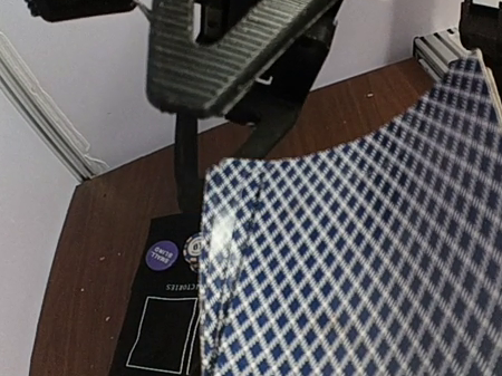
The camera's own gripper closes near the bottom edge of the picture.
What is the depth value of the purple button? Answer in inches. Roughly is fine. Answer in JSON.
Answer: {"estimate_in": 18}
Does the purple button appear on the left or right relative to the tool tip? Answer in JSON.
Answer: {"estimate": "left"}
